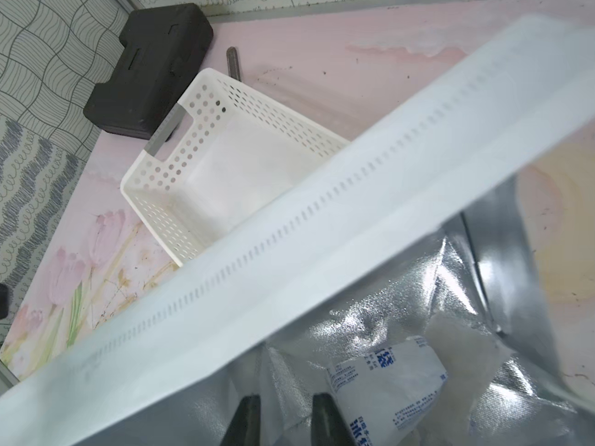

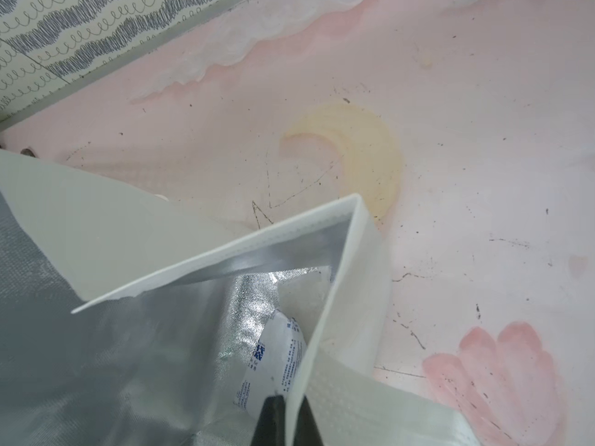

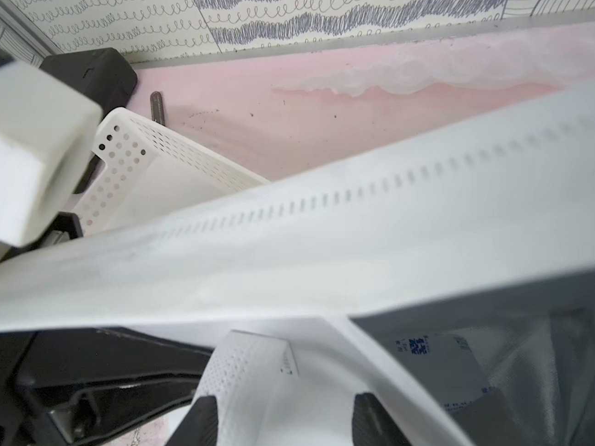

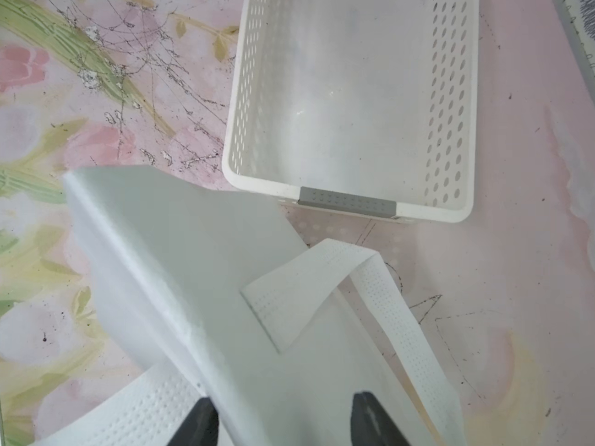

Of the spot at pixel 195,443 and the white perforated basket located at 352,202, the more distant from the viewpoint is the white perforated basket located at 352,202.
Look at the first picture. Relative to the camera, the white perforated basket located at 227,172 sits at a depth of 476 mm.
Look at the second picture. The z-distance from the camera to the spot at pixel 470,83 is 331 mm.
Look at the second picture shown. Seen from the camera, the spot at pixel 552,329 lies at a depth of 275 mm.
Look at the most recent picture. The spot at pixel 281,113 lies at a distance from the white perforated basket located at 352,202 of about 150 mm.
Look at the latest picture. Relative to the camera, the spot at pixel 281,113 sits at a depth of 349 mm.
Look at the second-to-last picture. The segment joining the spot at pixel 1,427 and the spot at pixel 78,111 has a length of 91 mm.
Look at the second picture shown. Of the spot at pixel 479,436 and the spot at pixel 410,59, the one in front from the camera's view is the spot at pixel 479,436.
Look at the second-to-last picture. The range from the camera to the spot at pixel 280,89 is 441 mm.
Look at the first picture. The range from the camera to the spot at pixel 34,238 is 608 mm.
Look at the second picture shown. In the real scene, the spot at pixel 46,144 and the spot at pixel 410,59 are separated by 558 mm, point to point.
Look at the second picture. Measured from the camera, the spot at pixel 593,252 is 278 mm away.
